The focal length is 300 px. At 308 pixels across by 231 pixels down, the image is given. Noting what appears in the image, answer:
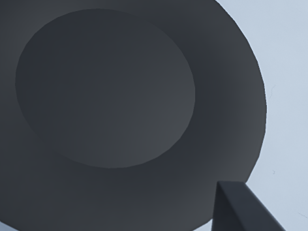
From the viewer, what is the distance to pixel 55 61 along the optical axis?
184mm

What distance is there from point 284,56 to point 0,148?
210 millimetres

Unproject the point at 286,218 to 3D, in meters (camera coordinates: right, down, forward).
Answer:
(0.079, 0.062, 0.188)

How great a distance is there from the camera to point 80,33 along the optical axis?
19.6 cm

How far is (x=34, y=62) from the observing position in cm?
18.0

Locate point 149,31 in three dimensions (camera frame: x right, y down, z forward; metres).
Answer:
(-0.003, -0.059, 0.212)

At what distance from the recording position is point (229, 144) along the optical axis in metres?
0.183

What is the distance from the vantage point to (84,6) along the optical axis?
0.205 meters

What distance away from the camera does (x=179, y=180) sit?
16.8 centimetres

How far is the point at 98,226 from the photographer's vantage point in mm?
144

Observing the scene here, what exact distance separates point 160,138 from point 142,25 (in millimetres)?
84

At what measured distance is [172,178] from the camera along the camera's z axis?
0.168 metres

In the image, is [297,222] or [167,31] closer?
[297,222]

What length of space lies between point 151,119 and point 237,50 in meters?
0.079

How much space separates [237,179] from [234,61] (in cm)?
8.1
